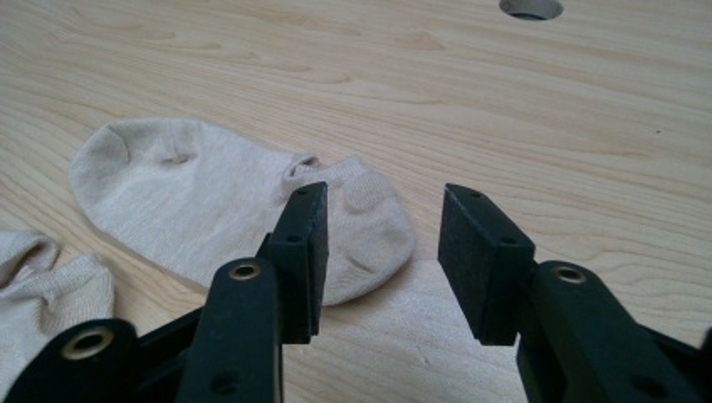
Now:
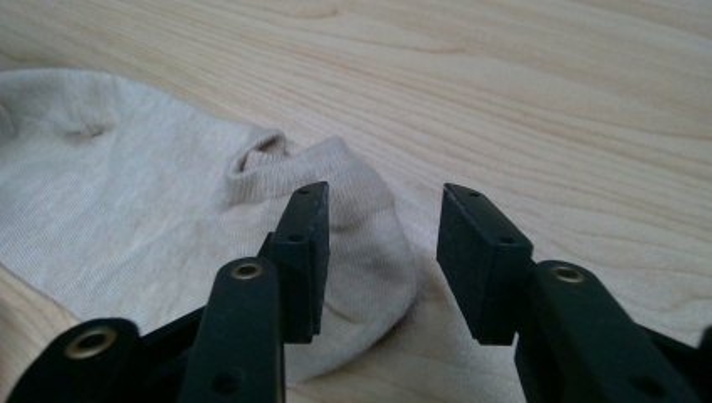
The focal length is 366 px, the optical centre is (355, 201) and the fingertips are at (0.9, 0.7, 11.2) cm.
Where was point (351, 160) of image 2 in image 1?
[367, 169]
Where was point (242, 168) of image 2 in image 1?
[293, 175]
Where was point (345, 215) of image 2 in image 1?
[364, 202]
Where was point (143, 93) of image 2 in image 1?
[218, 132]
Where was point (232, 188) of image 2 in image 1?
[287, 187]
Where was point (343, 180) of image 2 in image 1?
[361, 180]
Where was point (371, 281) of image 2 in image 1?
[383, 244]
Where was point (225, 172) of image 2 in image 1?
[282, 176]
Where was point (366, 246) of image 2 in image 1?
[380, 220]
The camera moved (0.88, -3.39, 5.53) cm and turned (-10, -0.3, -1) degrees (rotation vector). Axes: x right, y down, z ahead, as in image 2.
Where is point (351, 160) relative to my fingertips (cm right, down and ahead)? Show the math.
Same point in image 1: (367, 169)
Lens distortion: small
Corrected for the turn = (367, 169) rotated by (10, 0.3, 1) degrees = (370, 103)
Parallax in y = 103 - 160 = -57 px
Pixels from centre = 103 - 201 = -98 px
Depth = (focal length * move down - pixels from centre * move ahead) / parallax = (366 * (-3.39) - (-98) * 5.53) / (-57) = (-1240.74 - (-541.94)) / (-57) = -698.8 / (-57) = 12.3 cm
Right of the camera = (x - centre x) * depth / focal length = (351 - 355) * 12.3 / 366 = -0.1 cm
Down from the camera = (y - centre y) * depth / focal length = (160 - 201) * 12.3 / 366 = -1.4 cm
From the fingertips = (right, down, depth) - fingertips = (-0.1, -1.4, 12.3) - (0.9, 0.7, 11.2) = (-1.0, -2.1, 1.1) cm
Between the fingers? no
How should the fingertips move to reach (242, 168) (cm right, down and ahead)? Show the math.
Same point in image 1: (293, 175)
Lens distortion: small
Corrected for the turn = (293, 175) rotated by (10, 0.3, 1) degrees = (294, 108)
Parallax in y = 108 - 168 = -60 px
Pixels from centre = 108 - 201 = -93 px
Depth = (focal length * move down - pixels from centre * move ahead) / parallax = (366 * (-3.39) - (-93) * 5.53) / (-60) = (-1240.74 - (-514.29)) / (-60) = -726.45 / (-60) = 12.1 cm
Right of the camera = (x - centre x) * depth / focal length = (242 - 355) * 12.1 / 366 = -3.7 cm
Down from the camera = (y - centre y) * depth / focal length = (168 - 201) * 12.1 / 366 = -1.1 cm
From the fingertips = (right, down, depth) - fingertips = (-3.7, -1.1, 12.1) - (0.9, 0.7, 11.2) = (-4.6, -1.8, 0.9) cm
Between the fingers? maybe
